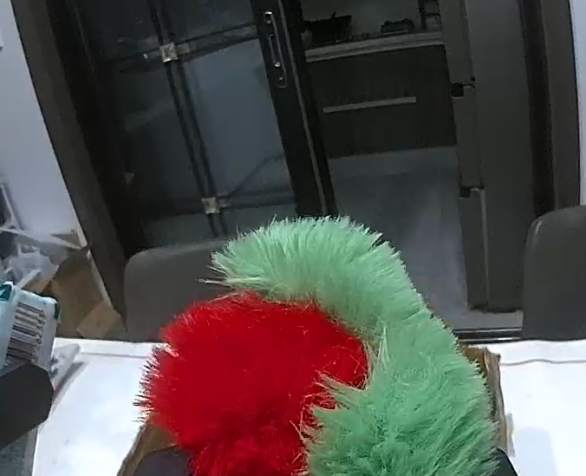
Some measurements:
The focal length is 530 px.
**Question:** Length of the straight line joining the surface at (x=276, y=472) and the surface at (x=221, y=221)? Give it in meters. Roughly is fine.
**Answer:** 1.7 m

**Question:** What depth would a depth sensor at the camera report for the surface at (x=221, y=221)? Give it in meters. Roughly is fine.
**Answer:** 1.7 m

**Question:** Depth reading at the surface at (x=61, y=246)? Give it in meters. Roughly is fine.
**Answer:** 1.7 m

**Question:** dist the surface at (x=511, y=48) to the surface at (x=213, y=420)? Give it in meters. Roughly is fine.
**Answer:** 1.5 m

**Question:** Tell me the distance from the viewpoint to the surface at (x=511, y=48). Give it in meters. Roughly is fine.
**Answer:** 1.3 m

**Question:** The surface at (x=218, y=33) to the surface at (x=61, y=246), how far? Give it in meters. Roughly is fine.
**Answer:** 0.9 m

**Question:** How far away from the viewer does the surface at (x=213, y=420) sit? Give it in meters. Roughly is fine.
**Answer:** 0.1 m

